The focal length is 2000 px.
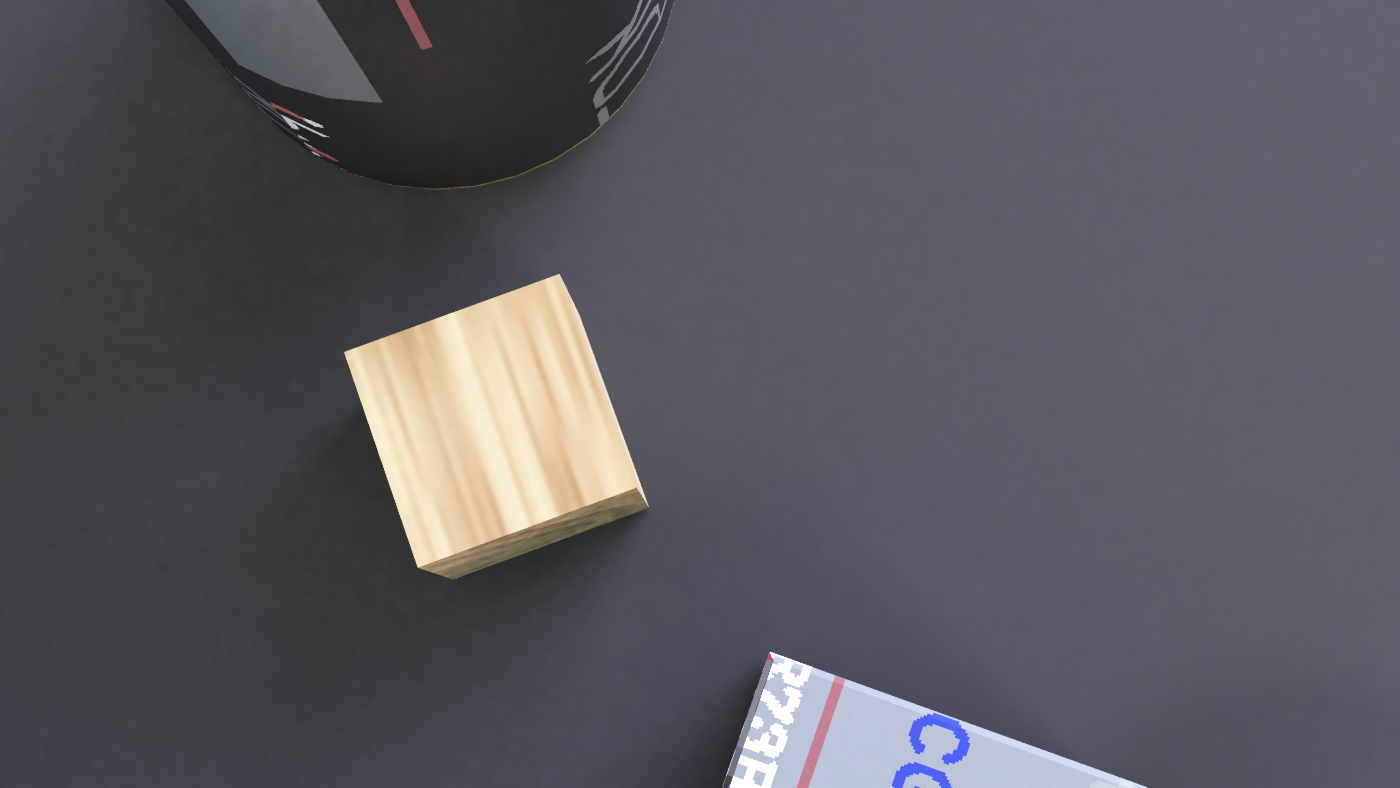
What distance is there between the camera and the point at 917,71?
280 millimetres

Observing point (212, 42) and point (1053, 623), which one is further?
point (1053, 623)

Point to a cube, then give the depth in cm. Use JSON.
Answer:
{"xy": [495, 430], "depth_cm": 24.6}

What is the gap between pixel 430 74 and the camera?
0.226 m

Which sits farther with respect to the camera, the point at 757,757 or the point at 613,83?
the point at 613,83

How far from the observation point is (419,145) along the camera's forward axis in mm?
253

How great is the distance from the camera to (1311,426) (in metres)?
0.271

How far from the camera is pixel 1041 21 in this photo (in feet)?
0.921

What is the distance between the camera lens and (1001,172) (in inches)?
10.94

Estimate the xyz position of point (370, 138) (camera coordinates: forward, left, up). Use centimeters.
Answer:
(25.1, 4.1, 3.2)

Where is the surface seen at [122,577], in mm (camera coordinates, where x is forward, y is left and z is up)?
(273, 79, -25)

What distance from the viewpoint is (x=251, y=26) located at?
0.211 meters

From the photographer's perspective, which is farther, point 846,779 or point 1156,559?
point 1156,559

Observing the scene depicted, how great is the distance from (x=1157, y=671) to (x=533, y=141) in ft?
0.357

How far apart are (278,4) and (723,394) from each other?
9.5 centimetres

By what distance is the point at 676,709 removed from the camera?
0.881ft

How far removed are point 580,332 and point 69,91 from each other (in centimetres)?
9.0

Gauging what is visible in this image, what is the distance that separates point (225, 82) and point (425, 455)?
2.83 inches
